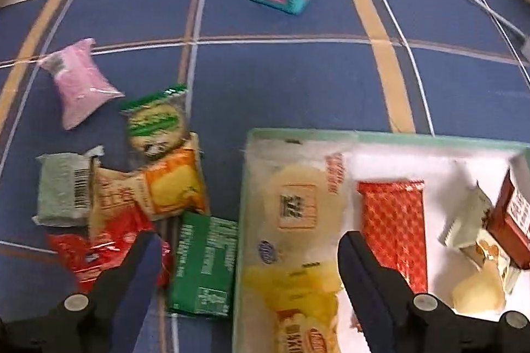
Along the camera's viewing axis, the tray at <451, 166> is 276 millimeters out.
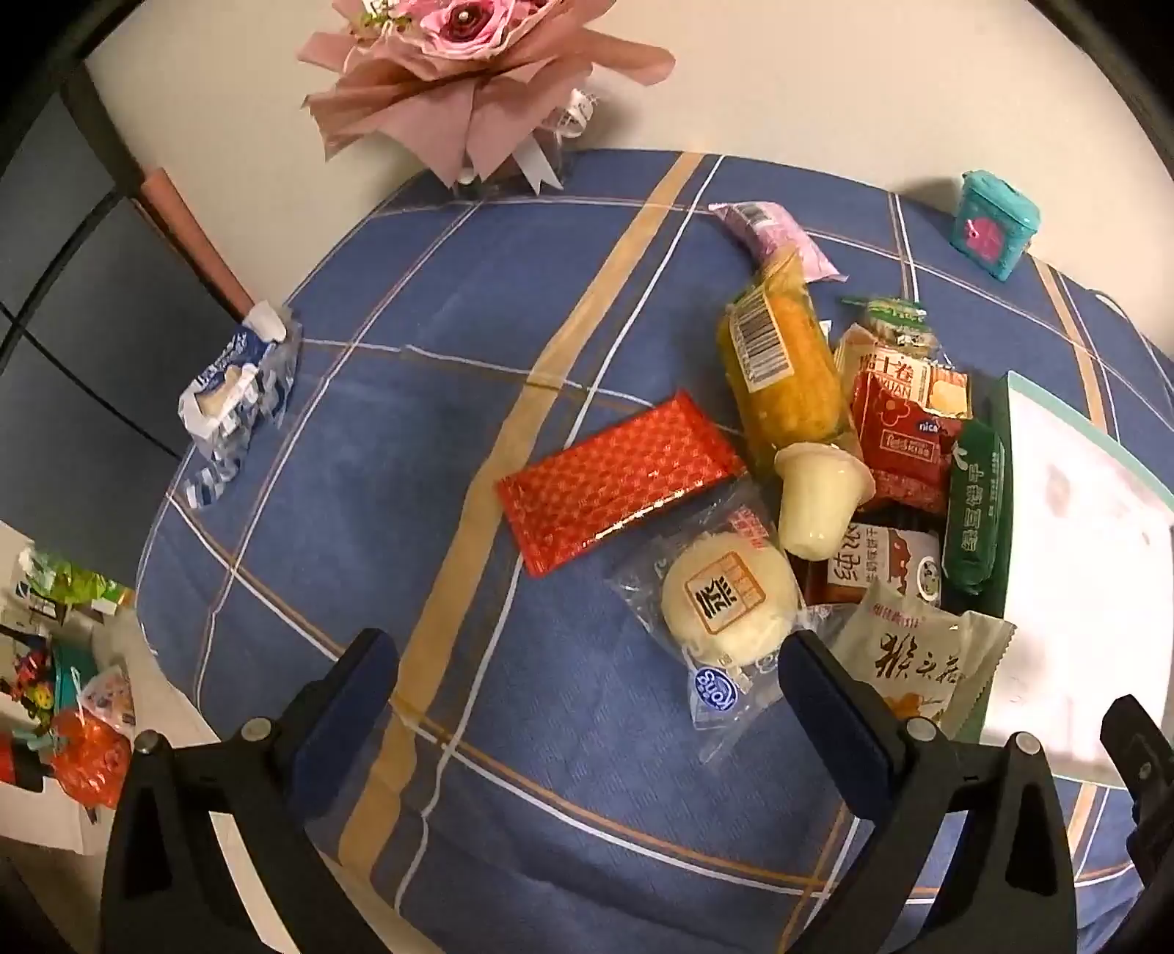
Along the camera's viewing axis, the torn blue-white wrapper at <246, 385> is 285 millimeters out.
